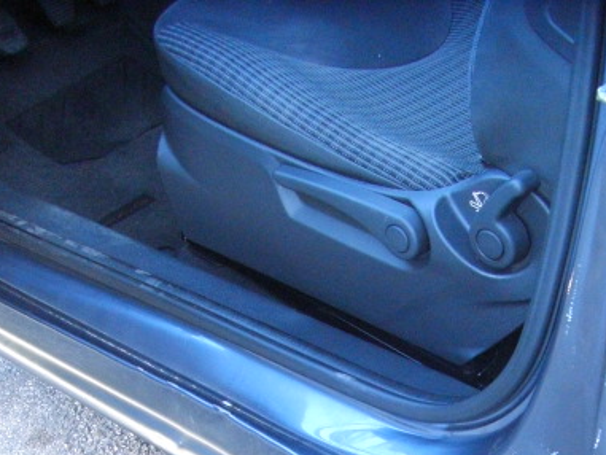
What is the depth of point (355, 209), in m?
1.103
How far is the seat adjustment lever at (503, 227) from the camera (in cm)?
99.6
